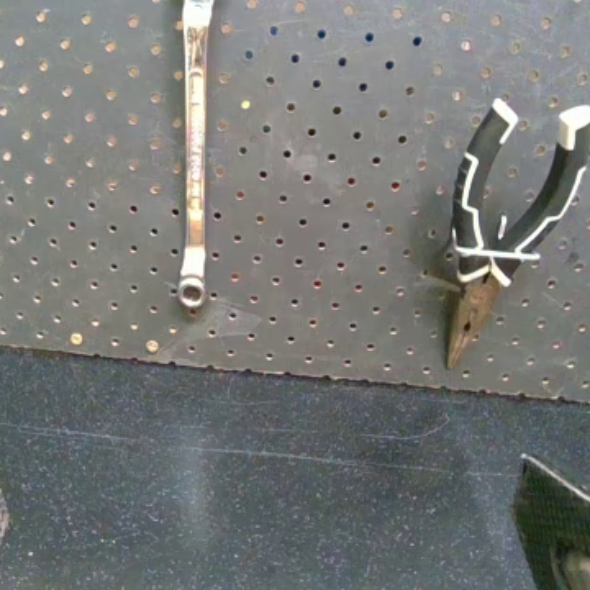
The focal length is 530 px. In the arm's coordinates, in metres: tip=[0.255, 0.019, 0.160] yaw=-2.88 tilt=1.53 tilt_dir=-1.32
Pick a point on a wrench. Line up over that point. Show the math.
Wrench: pixel (197, 156)
Where the gripper would land: below the image
Error right in the image ≈ -0.042 m
Error up in the image ≈ 0.238 m
Image right, in the arm's axes = (cos(yaw), sin(yaw)) = (cos(-2.88), sin(-2.88)) = (-0.966, -0.259)
Image up, in the arm's axes = (-sin(yaw), cos(yaw)) = (0.259, -0.966)
Move = error right × image right + error up × image up = -0.042 × (-0.966, -0.259) + 0.238 × (0.259, -0.966) = (0.102, -0.219) m
Target = tip + move = (0.255, 0.019) + (0.102, -0.219) = (0.357, -0.200) m
Length of the move = √(0.102² + (-0.219)²) = 0.242 m
Lined up already (within 0.02 m)? 0.242 ≥ 0.02, so no
